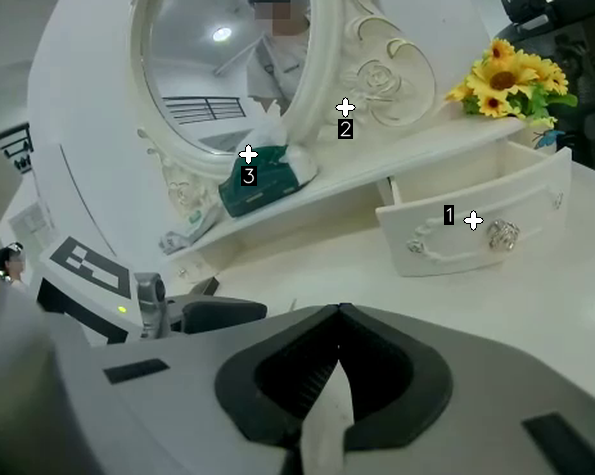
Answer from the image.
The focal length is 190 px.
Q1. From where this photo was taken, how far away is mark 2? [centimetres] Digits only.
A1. 25.9

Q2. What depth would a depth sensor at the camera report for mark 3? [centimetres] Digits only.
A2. 27.6

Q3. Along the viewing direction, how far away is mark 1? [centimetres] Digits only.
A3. 10.2

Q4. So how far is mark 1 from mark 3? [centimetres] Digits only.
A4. 28.6

